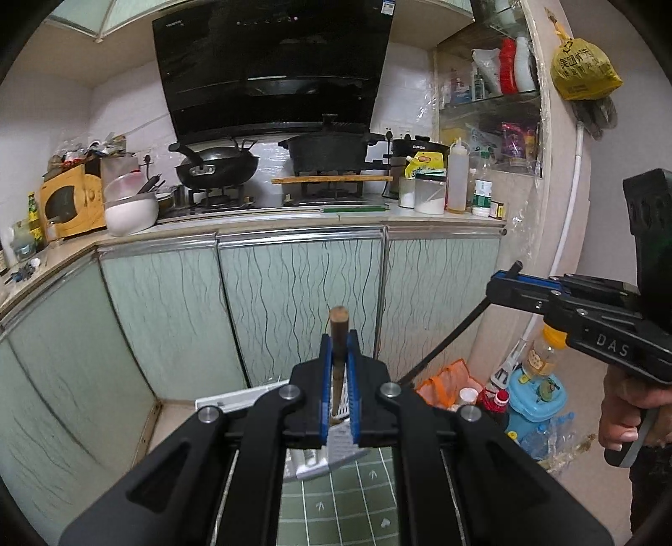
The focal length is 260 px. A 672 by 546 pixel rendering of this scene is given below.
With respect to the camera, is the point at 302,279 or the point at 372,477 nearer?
the point at 372,477

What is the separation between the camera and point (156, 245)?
58.5cm

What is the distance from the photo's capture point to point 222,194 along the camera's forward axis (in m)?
0.928

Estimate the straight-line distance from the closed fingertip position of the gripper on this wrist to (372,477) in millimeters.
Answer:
369

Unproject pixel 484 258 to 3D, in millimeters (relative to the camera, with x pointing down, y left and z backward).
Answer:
(-69, -488, -752)

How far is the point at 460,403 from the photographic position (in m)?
0.730

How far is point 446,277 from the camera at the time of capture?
75.0cm

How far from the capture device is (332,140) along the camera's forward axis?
0.753 m

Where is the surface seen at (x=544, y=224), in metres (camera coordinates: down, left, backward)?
(-0.156, -0.596, -0.550)

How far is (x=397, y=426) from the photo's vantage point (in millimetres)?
67

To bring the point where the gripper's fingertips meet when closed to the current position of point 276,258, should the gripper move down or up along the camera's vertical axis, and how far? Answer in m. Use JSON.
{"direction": "up", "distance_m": 0.090}

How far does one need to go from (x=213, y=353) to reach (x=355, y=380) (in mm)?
809

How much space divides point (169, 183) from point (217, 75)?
575 millimetres

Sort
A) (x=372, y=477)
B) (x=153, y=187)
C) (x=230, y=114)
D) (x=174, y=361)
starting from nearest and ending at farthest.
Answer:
(x=372, y=477)
(x=153, y=187)
(x=174, y=361)
(x=230, y=114)

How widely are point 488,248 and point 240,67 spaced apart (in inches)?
43.67

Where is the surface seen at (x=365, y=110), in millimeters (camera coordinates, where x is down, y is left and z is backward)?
(-714, -124, -919)

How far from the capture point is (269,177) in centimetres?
109.0

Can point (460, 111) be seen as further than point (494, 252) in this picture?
Yes

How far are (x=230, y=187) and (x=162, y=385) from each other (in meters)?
0.814

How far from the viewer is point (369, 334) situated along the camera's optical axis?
80.4cm

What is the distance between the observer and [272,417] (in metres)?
0.067

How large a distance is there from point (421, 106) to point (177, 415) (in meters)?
1.812

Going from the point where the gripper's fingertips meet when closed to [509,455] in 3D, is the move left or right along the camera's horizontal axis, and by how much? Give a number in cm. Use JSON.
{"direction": "right", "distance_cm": 4.7}

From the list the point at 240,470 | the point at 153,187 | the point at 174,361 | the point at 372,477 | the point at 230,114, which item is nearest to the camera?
the point at 240,470

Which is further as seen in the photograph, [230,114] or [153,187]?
[230,114]

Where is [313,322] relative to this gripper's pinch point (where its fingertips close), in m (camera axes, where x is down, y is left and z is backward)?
(0.092, 0.068, -0.626)

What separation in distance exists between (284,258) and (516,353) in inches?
32.09
